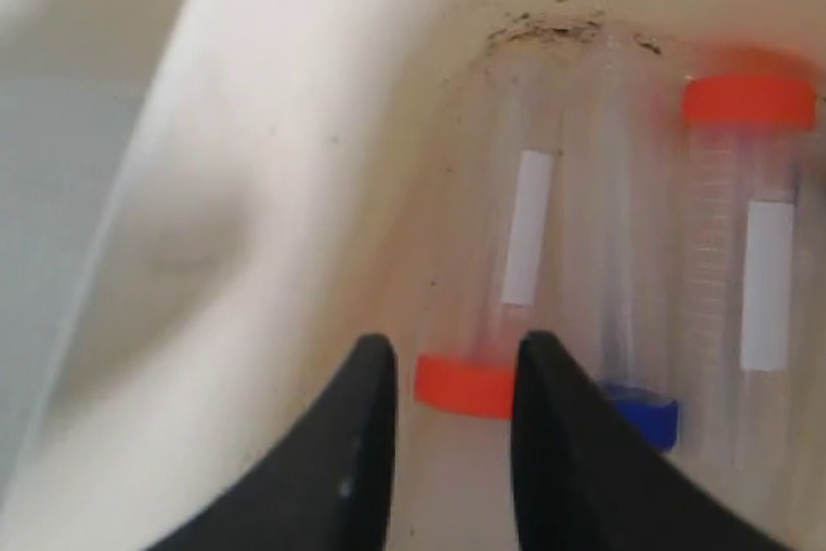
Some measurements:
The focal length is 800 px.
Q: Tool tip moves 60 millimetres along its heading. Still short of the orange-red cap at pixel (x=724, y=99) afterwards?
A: yep
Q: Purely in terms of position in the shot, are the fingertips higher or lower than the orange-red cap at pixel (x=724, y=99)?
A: lower
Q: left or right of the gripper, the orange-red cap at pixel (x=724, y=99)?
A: right
